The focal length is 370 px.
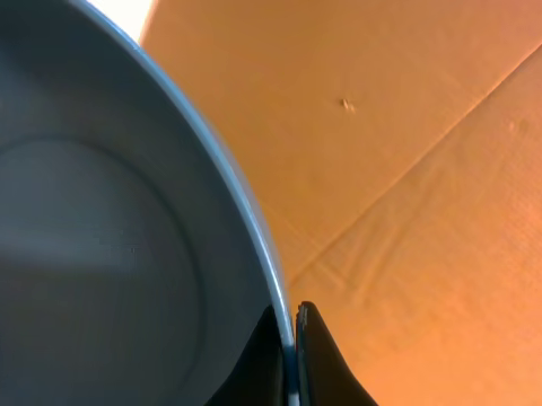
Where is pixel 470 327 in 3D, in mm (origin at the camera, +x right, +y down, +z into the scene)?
(277, 173, 498)

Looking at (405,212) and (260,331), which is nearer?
(260,331)

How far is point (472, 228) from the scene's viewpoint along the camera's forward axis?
1.450 ft

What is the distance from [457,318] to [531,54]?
0.34 meters

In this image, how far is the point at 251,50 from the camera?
1.537 ft

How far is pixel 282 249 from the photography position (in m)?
0.58

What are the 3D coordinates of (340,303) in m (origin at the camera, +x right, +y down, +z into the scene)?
(0.111, 0.160, 0.580)

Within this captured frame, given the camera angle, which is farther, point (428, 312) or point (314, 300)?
point (314, 300)

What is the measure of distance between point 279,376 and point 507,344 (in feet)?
1.81

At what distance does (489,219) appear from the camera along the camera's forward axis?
428 mm

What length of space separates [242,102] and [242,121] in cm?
2.7

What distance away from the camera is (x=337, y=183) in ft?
1.63

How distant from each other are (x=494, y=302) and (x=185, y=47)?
0.54m

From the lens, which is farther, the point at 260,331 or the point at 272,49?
the point at 272,49

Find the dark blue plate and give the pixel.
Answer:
(71, 248)

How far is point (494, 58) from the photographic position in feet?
1.20

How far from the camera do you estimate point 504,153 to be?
39.4 centimetres

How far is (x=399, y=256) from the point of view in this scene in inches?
19.76
